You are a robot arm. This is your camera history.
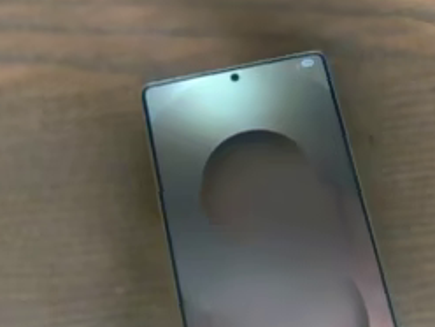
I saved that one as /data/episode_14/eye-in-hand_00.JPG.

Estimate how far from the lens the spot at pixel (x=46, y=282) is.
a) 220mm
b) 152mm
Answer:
a) 220mm
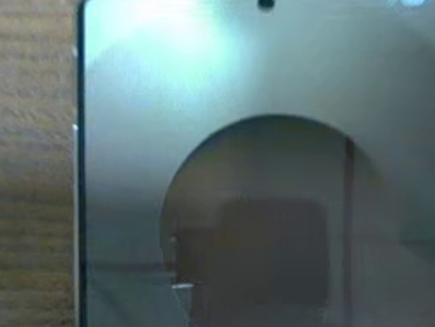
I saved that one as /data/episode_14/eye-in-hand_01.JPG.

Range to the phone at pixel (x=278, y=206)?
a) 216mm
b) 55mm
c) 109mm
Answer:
c) 109mm
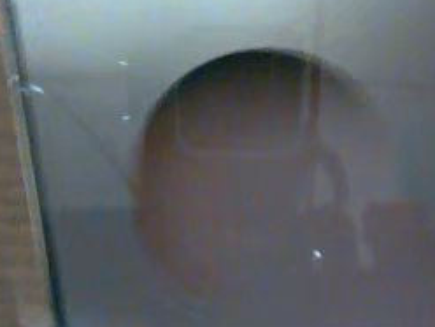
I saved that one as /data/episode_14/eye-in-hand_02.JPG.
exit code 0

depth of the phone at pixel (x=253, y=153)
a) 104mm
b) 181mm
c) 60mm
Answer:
a) 104mm
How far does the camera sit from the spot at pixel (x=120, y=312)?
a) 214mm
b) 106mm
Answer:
b) 106mm
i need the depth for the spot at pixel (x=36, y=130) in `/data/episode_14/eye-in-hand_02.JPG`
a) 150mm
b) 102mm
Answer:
b) 102mm
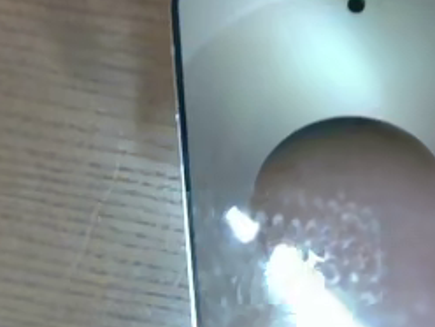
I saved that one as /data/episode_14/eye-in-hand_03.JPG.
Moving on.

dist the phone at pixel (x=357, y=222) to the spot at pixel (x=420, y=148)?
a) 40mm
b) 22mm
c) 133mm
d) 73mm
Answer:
b) 22mm
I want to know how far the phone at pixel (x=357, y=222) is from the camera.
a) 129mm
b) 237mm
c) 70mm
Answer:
a) 129mm
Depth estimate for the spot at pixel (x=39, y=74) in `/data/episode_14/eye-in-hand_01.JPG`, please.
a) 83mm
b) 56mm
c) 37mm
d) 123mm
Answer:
d) 123mm
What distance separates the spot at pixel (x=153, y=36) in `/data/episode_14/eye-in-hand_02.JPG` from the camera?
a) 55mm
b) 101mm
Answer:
b) 101mm
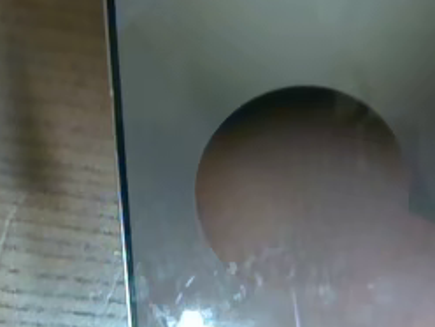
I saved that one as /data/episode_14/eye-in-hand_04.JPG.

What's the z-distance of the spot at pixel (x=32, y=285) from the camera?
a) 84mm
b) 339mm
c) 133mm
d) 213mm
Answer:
c) 133mm
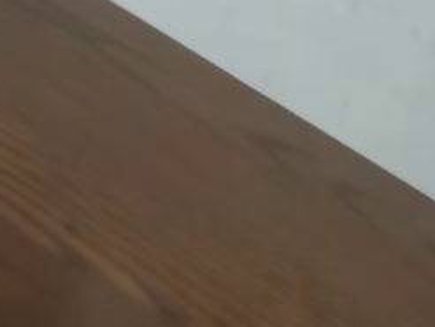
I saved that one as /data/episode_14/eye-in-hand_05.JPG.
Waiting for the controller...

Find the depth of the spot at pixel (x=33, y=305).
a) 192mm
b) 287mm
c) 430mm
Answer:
b) 287mm
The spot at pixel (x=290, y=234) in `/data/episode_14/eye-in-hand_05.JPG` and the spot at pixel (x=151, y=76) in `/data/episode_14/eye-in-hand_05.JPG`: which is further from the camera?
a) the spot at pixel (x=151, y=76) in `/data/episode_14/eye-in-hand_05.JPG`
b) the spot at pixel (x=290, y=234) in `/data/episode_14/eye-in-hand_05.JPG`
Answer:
a) the spot at pixel (x=151, y=76) in `/data/episode_14/eye-in-hand_05.JPG`
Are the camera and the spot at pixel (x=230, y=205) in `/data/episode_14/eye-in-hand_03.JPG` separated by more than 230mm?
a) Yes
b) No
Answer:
b) No
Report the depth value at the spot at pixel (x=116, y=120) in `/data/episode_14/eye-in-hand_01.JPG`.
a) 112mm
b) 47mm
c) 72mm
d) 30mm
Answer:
a) 112mm
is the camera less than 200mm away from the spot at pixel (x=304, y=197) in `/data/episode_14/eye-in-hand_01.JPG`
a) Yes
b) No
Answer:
a) Yes
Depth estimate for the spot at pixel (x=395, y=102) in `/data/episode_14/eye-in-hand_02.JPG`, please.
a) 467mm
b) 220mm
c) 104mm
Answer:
c) 104mm
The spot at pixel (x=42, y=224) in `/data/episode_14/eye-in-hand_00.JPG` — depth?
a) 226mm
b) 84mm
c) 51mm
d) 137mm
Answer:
a) 226mm
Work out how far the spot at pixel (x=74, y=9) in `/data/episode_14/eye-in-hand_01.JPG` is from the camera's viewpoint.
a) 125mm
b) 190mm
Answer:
a) 125mm
